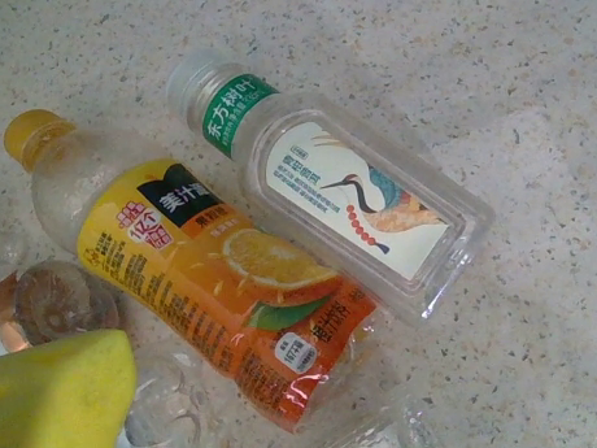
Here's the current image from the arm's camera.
Q1. Suppose the picture is drawn on a screen starting at its bottom row. Which shows up first, the yellow cap seen at 34,127 or the juice bottle seen at 271,316?
1. the yellow cap
2. the juice bottle
A1. 2

Q2. Exchanging the yellow cap seen at 34,127 with the juice bottle seen at 271,316, does the juice bottle seen at 271,316 travel toward the image's left or right side?
1. right
2. left
A2. 2

Q3. Were the juice bottle seen at 271,316 and the yellow cap seen at 34,127 swapped, would the camera then see the yellow cap seen at 34,127 to the left or right of the juice bottle seen at 271,316?
1. right
2. left
A3. 1

